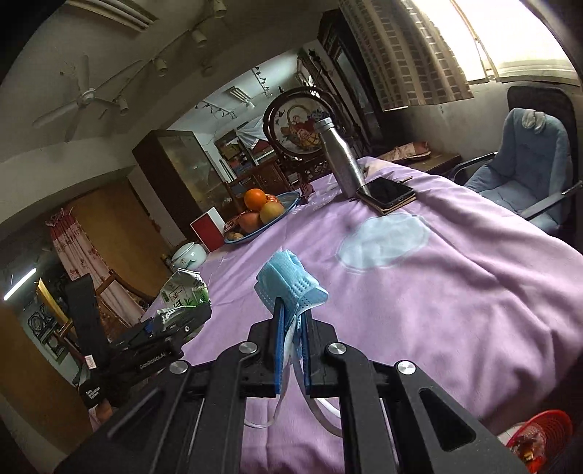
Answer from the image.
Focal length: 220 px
Query: The surface at column 261, row 181 and the surface at column 430, row 358: which one is nearer to the camera?
[A] the surface at column 261, row 181
[B] the surface at column 430, row 358
Result: B
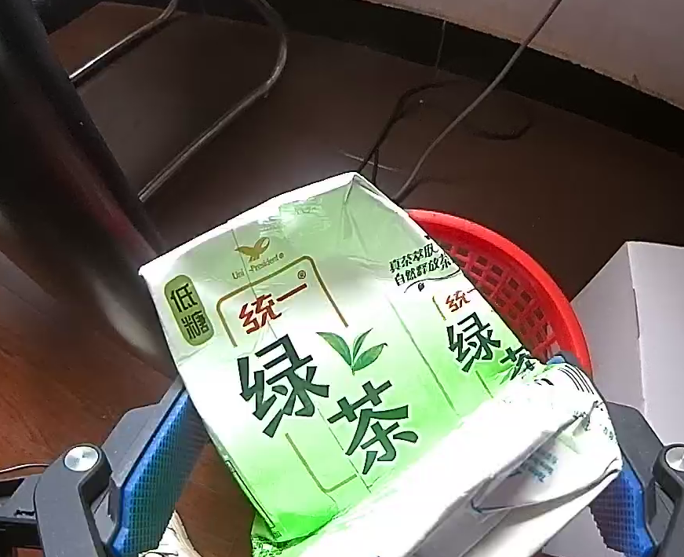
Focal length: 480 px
Query: The surface at column 463, row 466 and the surface at column 49, row 186: which one is nearer to the camera?
[A] the surface at column 463, row 466
[B] the surface at column 49, row 186
Result: A
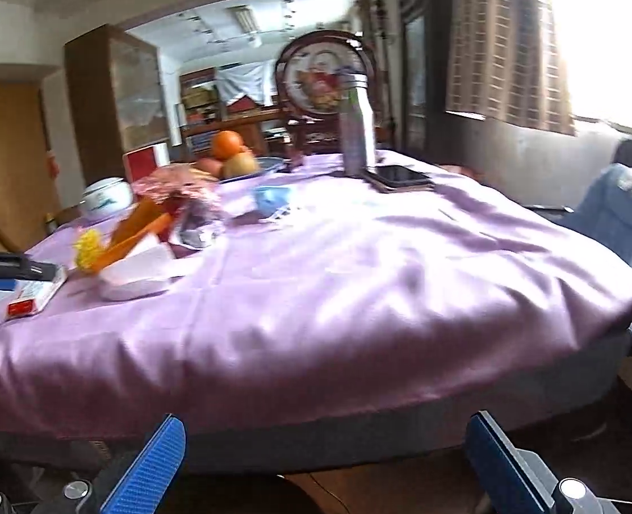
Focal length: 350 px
Query: The surface at column 170, row 181 and the surface at column 610, row 203: which one is nearer to the camera?
[A] the surface at column 610, row 203
[B] the surface at column 170, row 181
Result: B
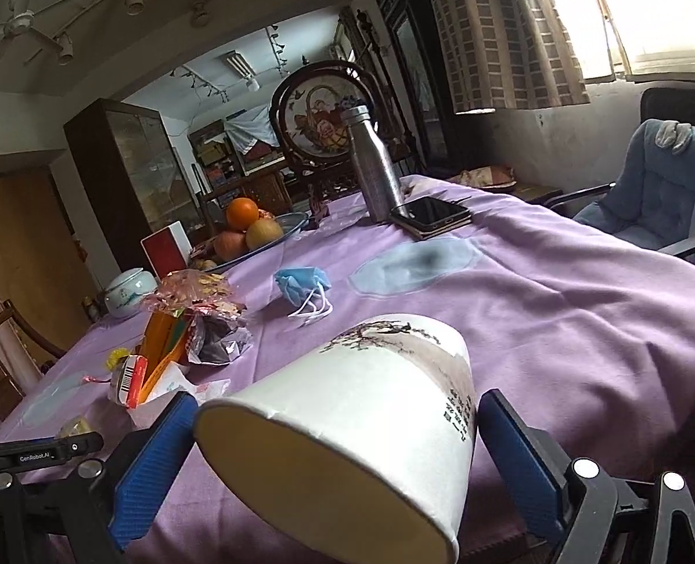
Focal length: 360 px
Query: The surface at column 391, row 242 and the surface at column 596, row 314: which one is nearer to the camera?
[A] the surface at column 391, row 242
[B] the surface at column 596, row 314
Result: B
